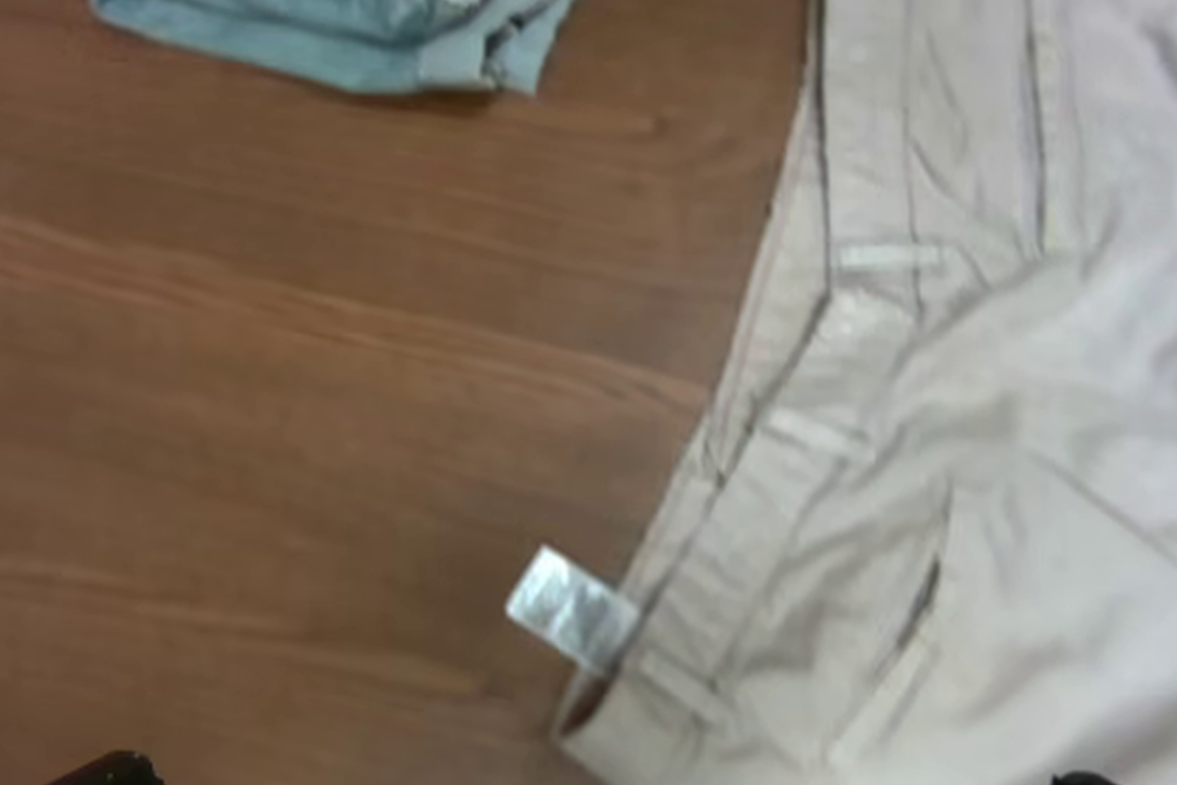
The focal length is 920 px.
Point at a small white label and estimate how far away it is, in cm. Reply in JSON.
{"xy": [568, 608], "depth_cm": 43.5}
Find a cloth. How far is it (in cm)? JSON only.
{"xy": [357, 29], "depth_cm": 43.2}
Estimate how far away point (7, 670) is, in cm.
45.3
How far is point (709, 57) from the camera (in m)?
0.448
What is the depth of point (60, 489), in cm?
45.7
